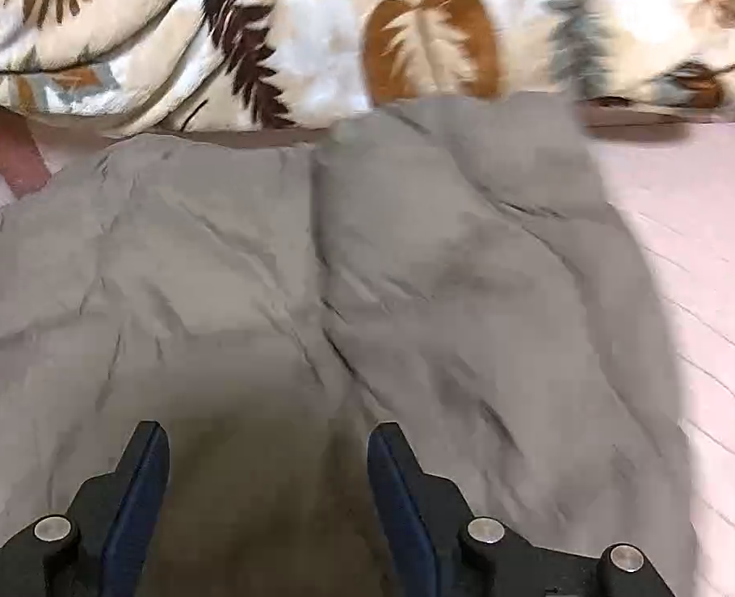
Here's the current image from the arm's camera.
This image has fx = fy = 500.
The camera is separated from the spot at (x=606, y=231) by 188 mm.
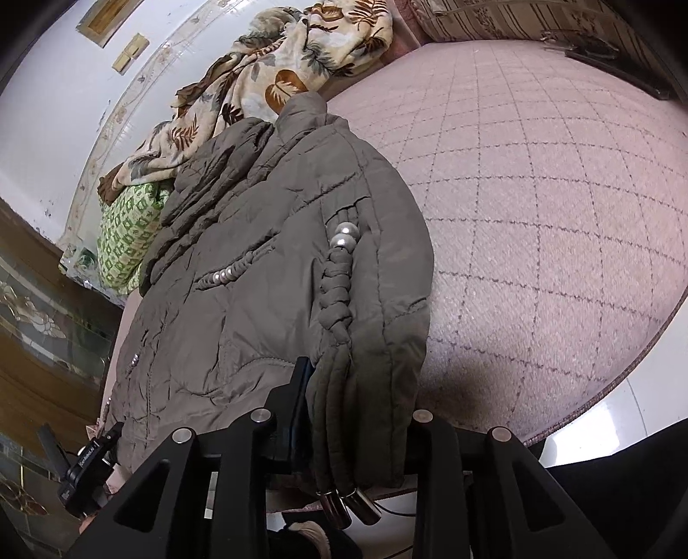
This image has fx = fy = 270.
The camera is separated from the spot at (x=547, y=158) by 104 mm.
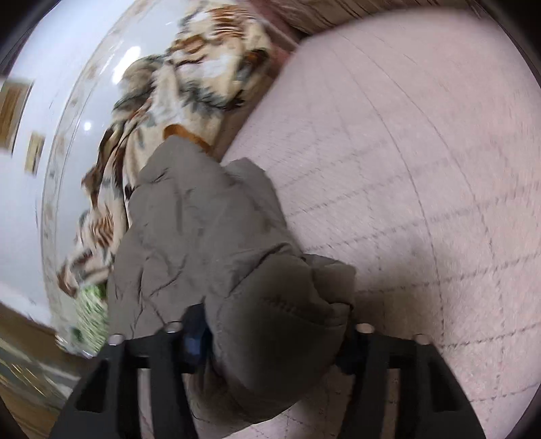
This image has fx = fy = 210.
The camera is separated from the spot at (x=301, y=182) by 182 mm.
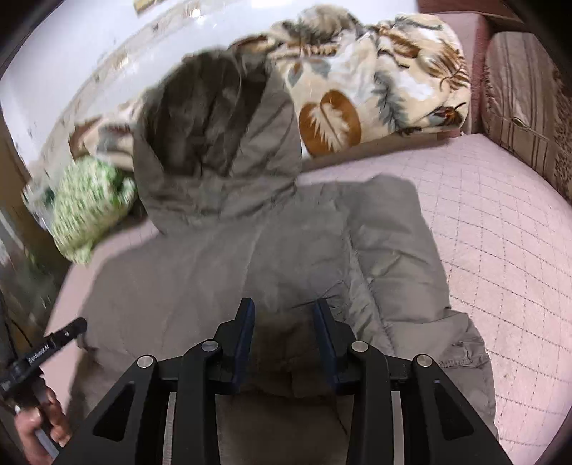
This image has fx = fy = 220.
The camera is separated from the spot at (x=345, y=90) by 296 mm.
